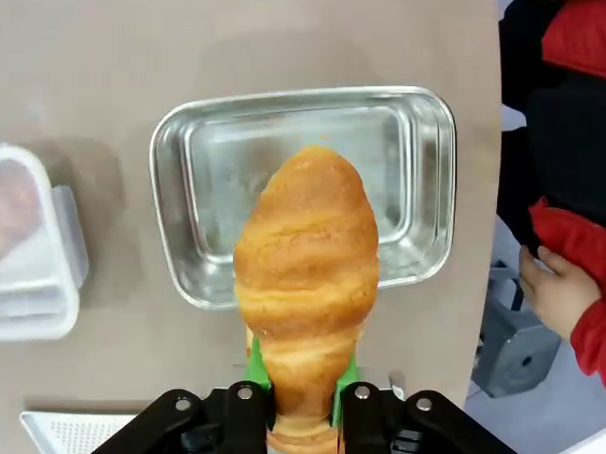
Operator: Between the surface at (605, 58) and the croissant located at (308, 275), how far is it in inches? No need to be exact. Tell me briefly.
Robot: Close to 14 in.
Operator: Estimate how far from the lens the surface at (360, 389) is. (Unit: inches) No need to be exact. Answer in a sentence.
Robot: The surface at (360, 389) sits about 4 in away.
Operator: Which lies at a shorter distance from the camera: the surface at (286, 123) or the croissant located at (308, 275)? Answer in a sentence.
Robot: The croissant located at (308, 275) is nearer the lens.
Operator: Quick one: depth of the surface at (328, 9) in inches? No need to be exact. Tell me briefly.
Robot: Estimated at 10 in.
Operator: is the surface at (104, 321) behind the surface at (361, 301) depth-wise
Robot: Yes.
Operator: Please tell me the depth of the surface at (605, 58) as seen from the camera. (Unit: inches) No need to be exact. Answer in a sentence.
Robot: I'd say 10 in.
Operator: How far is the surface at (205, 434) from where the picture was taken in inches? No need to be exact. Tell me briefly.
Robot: About 4 in from the camera.
